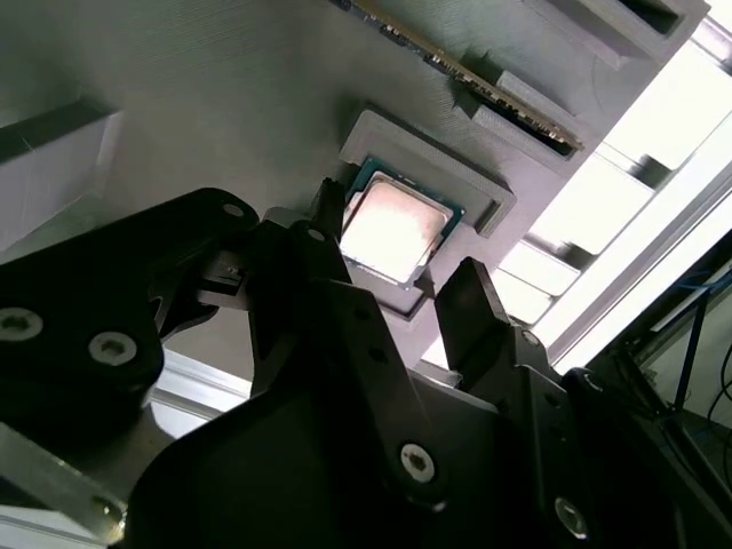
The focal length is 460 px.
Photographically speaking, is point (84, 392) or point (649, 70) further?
point (649, 70)

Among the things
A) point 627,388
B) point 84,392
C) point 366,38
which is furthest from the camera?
point 627,388

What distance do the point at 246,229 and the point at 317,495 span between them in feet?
0.214

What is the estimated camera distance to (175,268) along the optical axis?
92 mm

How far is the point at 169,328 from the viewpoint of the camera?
10.0cm

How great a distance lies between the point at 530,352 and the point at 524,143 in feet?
0.190

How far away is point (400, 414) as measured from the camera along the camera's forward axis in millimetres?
72

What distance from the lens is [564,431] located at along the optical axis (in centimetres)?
8.8

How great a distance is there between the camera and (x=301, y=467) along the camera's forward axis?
0.212ft

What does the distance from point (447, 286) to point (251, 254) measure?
0.075 metres

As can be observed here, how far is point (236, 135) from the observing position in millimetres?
150

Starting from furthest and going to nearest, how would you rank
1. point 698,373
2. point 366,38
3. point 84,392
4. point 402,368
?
point 698,373
point 366,38
point 402,368
point 84,392

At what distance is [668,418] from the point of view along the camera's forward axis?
3.064 ft

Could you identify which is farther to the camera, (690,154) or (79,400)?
(690,154)

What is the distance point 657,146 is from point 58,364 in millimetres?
182

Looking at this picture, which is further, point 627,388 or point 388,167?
point 627,388

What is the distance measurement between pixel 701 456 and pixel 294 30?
1.121m

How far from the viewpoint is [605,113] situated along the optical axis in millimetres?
145

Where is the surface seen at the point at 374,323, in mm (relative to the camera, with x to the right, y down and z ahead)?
(2, 11, 91)

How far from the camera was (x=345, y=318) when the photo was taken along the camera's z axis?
88 mm

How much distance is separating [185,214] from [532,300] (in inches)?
5.75

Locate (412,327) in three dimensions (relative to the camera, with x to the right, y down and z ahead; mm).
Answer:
(18, 22, 175)

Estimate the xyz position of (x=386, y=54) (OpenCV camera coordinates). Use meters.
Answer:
(0.006, -0.065, 0.136)
